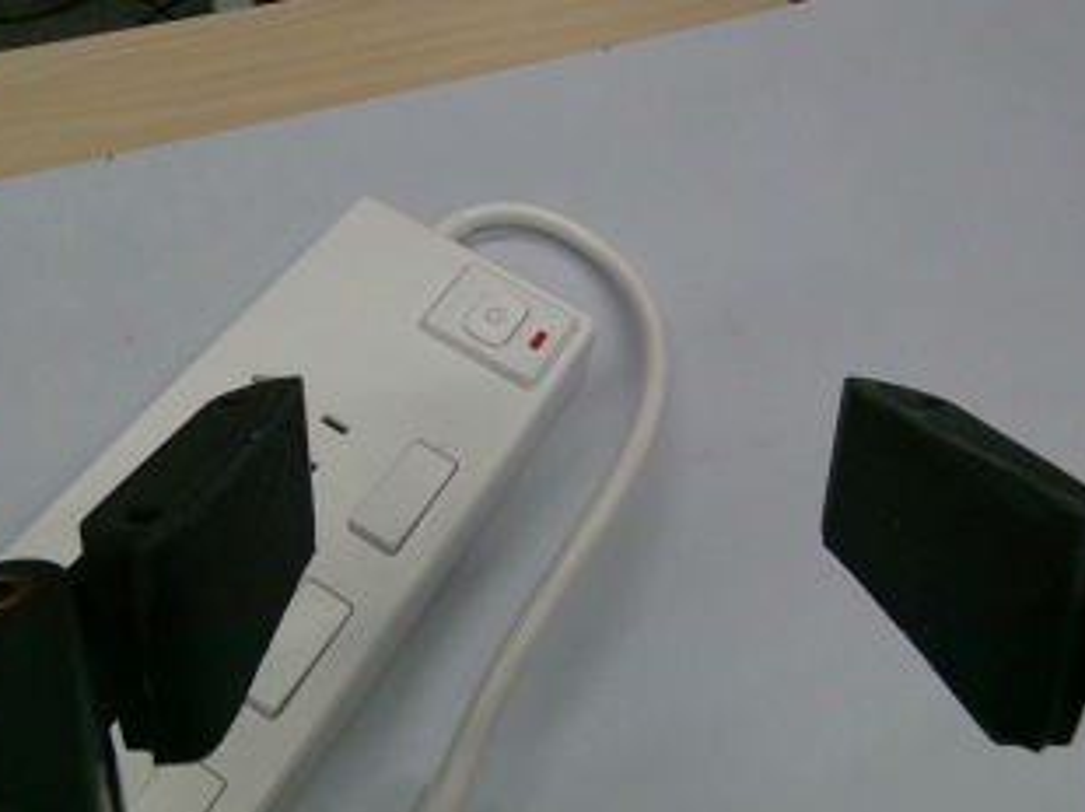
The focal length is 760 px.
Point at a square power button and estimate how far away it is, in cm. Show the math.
Position in the image: (488, 320)
Edges: (446, 294), (555, 356)
Span in pixels = sqrt((555 - 446)^2 + (356 - 294)^2) = 125 px
True span ≈ 3.7 cm
Distance from the camera = focal length * true span / span in pixels = 760 * 3.7 / 125 = 22.5 cm
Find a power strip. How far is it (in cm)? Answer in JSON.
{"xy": [435, 351], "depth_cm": 21.1}
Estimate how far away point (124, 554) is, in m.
0.069
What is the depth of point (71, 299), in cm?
23.7
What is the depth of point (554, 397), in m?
0.215
